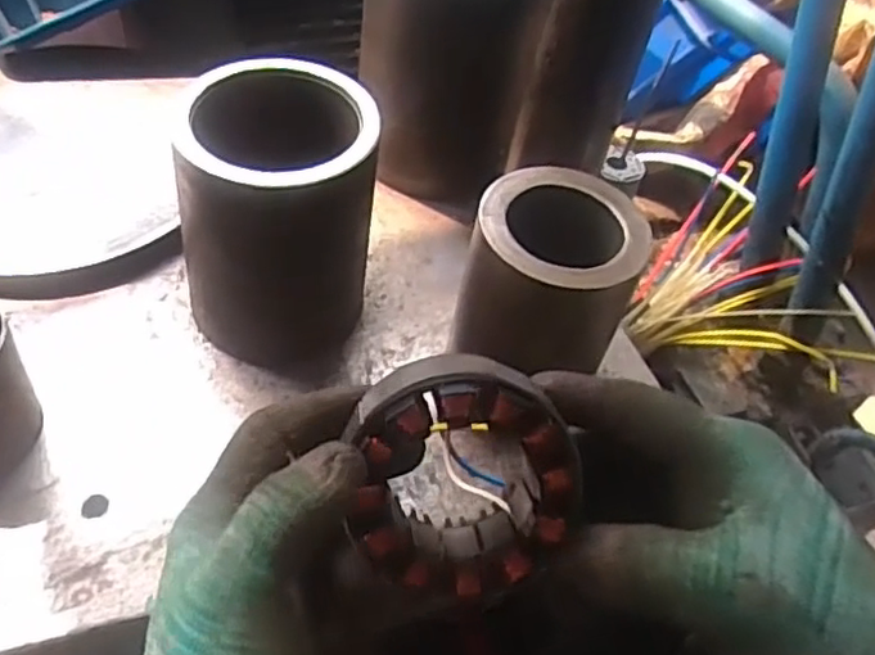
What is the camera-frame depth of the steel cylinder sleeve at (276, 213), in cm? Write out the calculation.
Edges: (284, 57), (252, 365)
Physical span across the line of sight ≈ 18.6 cm
Span in pixels = √((284 − 252)² + (365 − 57)²) = 310 px
Focal length ≈ 800 px
Distance from the camera = focal length × physical span / span in pixels = 800 × 18.6 / 310 = 48.0 cm
